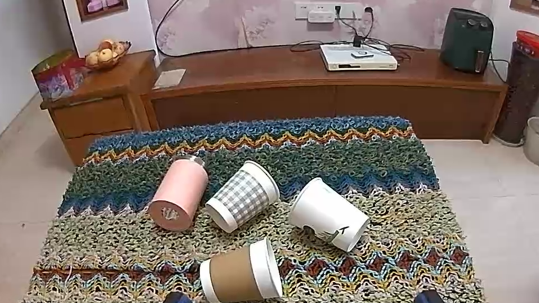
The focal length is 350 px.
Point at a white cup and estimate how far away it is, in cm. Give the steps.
Pixel: (319, 208)
Endpoints: (297, 196), (361, 235)
Apparent span = √((361 − 297)² + (235 − 196)²) = 75 px
True span ≈ 9.2 cm
Depth = focal length × true span / apparent span = 350 × 9.2 / 75 = 42.9 cm
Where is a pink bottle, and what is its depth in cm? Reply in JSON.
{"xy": [175, 203], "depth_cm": 44.0}
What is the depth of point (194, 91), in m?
1.389
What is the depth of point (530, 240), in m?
1.262
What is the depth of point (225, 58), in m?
1.581
